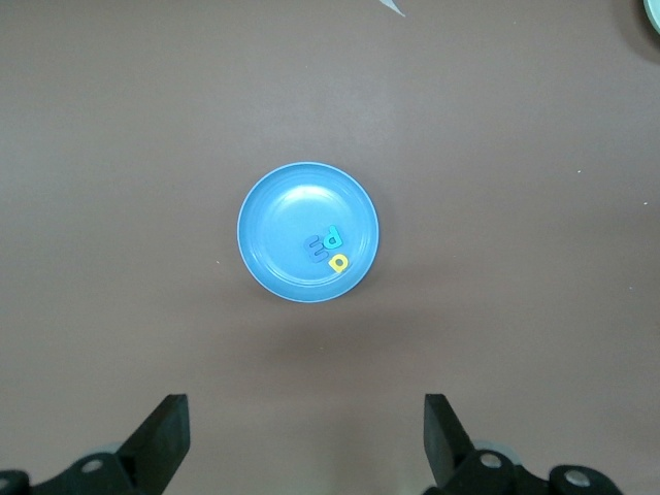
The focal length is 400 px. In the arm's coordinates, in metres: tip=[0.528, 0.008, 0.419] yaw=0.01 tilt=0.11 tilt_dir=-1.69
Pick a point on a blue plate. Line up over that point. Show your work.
Blue plate: at (279, 217)
Where the gripper would land: (329, 239)
Error right in the image ≈ -0.070 m
Error up in the image ≈ 0.034 m
Image right, in the arm's axes = (cos(yaw), sin(yaw)) = (cos(0.01), sin(0.01)) = (1.000, 0.010)
Image up, in the arm's axes = (-sin(yaw), cos(yaw)) = (-0.010, 1.000)
Move = error right · image right + error up · image up = -0.070 · (1.000, 0.010) + 0.034 · (-0.010, 1.000) = (-0.070, 0.033) m
Target = tip + move = (0.528, 0.008) + (-0.070, 0.033) = (0.458, 0.041) m
Distance to move = √((-0.070)² + 0.033²) = 0.077 m
Lined up before moving (within 0.02 m)? 0.077 ≥ 0.02, so no
